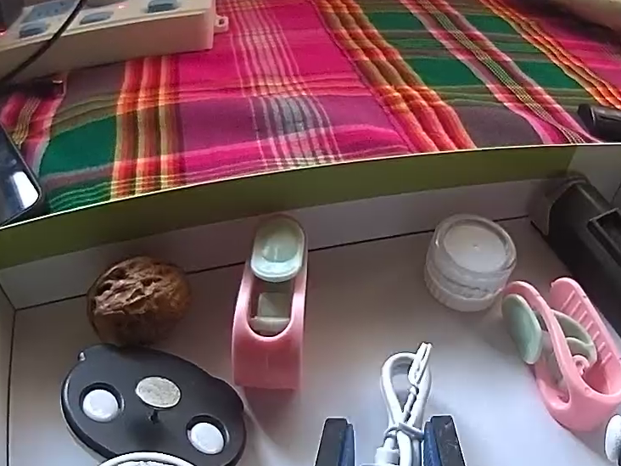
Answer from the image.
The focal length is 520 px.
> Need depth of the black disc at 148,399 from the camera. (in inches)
4.1 inches
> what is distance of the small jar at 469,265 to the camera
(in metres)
0.154 metres
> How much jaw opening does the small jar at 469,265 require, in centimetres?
2.6 centimetres
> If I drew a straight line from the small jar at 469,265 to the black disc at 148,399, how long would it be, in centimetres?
9.6 centimetres
